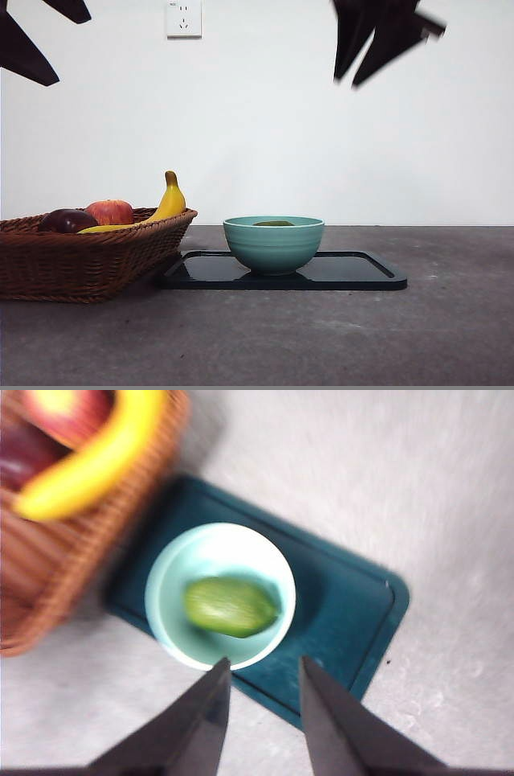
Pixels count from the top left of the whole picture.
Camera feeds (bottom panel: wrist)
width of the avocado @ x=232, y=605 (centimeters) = 4.7
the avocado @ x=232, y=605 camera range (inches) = 11.5
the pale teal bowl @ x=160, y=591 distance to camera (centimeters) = 30.5
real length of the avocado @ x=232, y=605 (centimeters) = 8.1
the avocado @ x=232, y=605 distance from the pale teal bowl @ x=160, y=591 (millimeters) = 64
